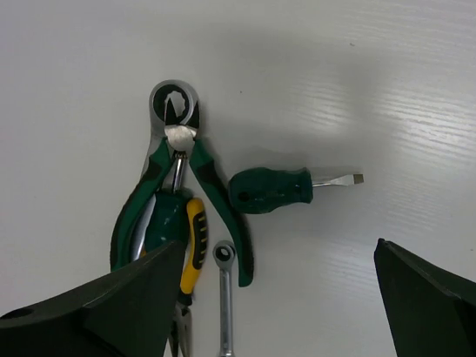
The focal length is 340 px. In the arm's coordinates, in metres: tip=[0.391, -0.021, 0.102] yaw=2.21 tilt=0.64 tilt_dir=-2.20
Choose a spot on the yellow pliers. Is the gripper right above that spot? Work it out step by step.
Yellow pliers: at (193, 248)
Where the gripper would land: (308, 197)
Error right in the image ≈ -0.094 m
Error up in the image ≈ -0.049 m
Image right, in the arm's axes = (cos(yaw), sin(yaw)) = (cos(2.21), sin(2.21)) = (-0.597, 0.803)
Image up, in the arm's axes = (-sin(yaw), cos(yaw)) = (-0.803, -0.597)
Move = error right · image right + error up · image up = -0.094 · (-0.597, 0.803) + (-0.049) · (-0.803, -0.597) = (0.095, -0.046) m
Target = tip + move = (0.391, -0.021) + (0.095, -0.046) = (0.486, -0.067) m
Length of the move = √(0.095² + (-0.046)²) = 0.106 m
Lined up (within 0.02 m)? 0.106 ≥ 0.02, so no
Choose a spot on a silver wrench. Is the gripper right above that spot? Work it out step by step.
Silver wrench: at (172, 104)
Where the gripper would land: (308, 197)
Error right in the image ≈ -0.101 m
Error up in the image ≈ 0.064 m
Image right, in the arm's axes = (cos(yaw), sin(yaw)) = (cos(2.21), sin(2.21)) = (-0.597, 0.803)
Image up, in the arm's axes = (-sin(yaw), cos(yaw)) = (-0.803, -0.597)
Move = error right · image right + error up · image up = -0.101 · (-0.597, 0.803) + 0.064 · (-0.803, -0.597) = (0.009, -0.119) m
Target = tip + move = (0.391, -0.021) + (0.009, -0.119) = (0.400, -0.140) m
Length of the move = √(0.009² + (-0.119)²) = 0.119 m
Lined up (within 0.02 m)? 0.119 ≥ 0.02, so no
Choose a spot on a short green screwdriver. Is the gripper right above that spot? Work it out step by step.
Short green screwdriver: at (271, 191)
Where the gripper would land: (308, 197)
Error right in the image ≈ -0.025 m
Error up in the image ≈ 0.005 m
Image right, in the arm's axes = (cos(yaw), sin(yaw)) = (cos(2.21), sin(2.21)) = (-0.597, 0.803)
Image up, in the arm's axes = (-sin(yaw), cos(yaw)) = (-0.803, -0.597)
Move = error right · image right + error up · image up = -0.025 · (-0.597, 0.803) + 0.005 · (-0.803, -0.597) = (0.011, -0.023) m
Target = tip + move = (0.391, -0.021) + (0.011, -0.023) = (0.402, -0.044) m
Length of the move = √(0.011² + (-0.023)²) = 0.025 m
Lined up (within 0.02 m)? 0.025 ≥ 0.02, so no
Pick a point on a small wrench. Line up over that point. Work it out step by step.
Small wrench: at (224, 309)
Where the gripper would land: (308, 197)
Error right in the image ≈ -0.075 m
Error up in the image ≈ -0.109 m
Image right, in the arm's axes = (cos(yaw), sin(yaw)) = (cos(2.21), sin(2.21)) = (-0.597, 0.803)
Image up, in the arm's axes = (-sin(yaw), cos(yaw)) = (-0.803, -0.597)
Move = error right · image right + error up · image up = -0.075 · (-0.597, 0.803) + (-0.109) · (-0.803, -0.597) = (0.132, 0.005) m
Target = tip + move = (0.391, -0.021) + (0.132, 0.005) = (0.523, -0.016) m
Length of the move = √(0.132² + 0.005²) = 0.132 m
Lined up before the move (within 0.02 m)? 0.132 ≥ 0.02, so no
